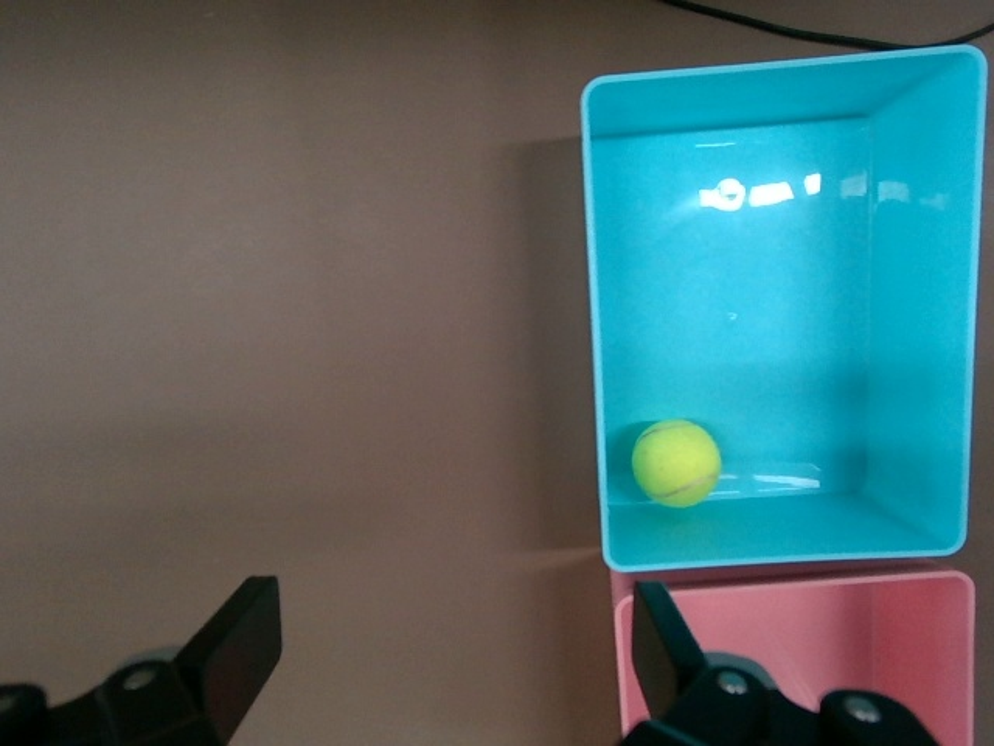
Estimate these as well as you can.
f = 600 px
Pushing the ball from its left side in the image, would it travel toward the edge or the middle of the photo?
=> the edge
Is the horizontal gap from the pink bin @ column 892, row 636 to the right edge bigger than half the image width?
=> no
